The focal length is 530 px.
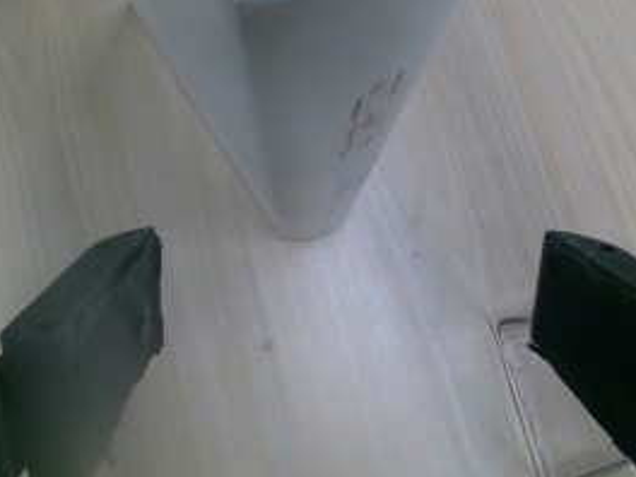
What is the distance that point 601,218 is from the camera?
28.0 cm

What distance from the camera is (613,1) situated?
304 mm

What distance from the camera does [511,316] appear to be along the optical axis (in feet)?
0.87

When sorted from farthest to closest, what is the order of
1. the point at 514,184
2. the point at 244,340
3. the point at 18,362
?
the point at 514,184 → the point at 244,340 → the point at 18,362

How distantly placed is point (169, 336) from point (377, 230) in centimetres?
11.1

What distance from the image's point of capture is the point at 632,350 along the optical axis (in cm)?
7.7

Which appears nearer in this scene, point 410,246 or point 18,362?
point 18,362

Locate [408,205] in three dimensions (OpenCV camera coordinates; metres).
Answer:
(0.045, -0.017, 0.267)

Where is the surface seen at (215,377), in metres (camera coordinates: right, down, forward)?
(-0.047, 0.063, 0.239)

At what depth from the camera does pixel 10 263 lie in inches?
9.25

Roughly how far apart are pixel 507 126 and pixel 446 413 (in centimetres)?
15.1

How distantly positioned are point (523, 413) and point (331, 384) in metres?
0.10

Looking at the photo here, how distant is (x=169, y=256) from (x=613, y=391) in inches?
7.93

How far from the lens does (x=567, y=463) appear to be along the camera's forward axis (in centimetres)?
25.6

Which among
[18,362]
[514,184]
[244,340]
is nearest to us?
[18,362]

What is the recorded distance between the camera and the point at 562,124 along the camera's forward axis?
28.6 centimetres

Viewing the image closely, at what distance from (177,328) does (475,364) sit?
14.4 centimetres

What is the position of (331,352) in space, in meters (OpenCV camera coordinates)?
(0.006, 0.054, 0.249)

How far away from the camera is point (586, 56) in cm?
29.5

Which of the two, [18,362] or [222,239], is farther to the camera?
[222,239]

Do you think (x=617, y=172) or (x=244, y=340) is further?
(x=617, y=172)

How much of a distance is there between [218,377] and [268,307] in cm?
3.9

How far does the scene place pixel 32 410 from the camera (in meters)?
0.07
